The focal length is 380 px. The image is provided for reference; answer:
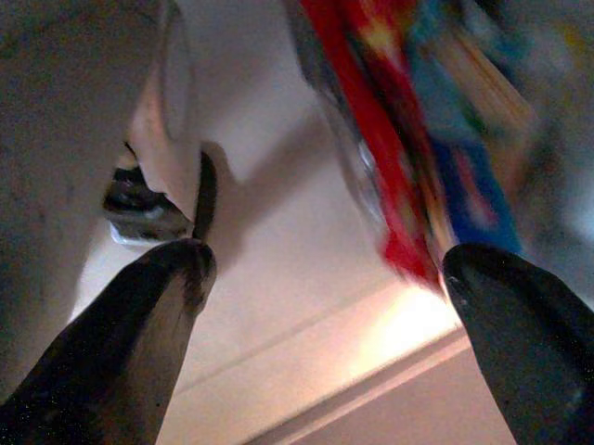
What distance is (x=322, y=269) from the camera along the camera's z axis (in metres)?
0.626

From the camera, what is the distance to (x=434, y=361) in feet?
2.547

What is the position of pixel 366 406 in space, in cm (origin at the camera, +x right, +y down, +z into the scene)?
(14.4, 39.4, 78.2)

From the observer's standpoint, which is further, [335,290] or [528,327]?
[335,290]

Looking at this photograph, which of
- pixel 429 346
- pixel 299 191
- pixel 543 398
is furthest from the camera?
pixel 429 346

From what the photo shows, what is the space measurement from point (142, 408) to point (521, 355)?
0.233 feet

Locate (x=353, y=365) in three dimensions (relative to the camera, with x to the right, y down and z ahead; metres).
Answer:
(0.104, 0.275, 0.697)

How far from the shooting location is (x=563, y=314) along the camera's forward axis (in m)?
0.065

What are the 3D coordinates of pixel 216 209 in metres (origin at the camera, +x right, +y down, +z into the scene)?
(-0.124, -0.014, 0.579)

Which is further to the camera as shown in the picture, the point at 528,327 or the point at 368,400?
the point at 368,400

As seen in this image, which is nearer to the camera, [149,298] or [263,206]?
[149,298]

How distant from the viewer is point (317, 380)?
691 mm

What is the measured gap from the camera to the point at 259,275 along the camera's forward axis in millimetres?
620

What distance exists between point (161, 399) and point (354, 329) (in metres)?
0.632

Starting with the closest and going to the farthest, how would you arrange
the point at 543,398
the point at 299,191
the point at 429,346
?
the point at 543,398, the point at 299,191, the point at 429,346

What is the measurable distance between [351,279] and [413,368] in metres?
0.294

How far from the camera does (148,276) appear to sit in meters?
0.073

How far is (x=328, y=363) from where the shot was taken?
2.232 feet

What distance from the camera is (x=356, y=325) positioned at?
670 mm

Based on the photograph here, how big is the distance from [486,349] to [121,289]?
7.8cm

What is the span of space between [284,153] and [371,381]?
51.7 centimetres

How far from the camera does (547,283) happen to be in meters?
0.070

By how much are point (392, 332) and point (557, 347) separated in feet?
2.186
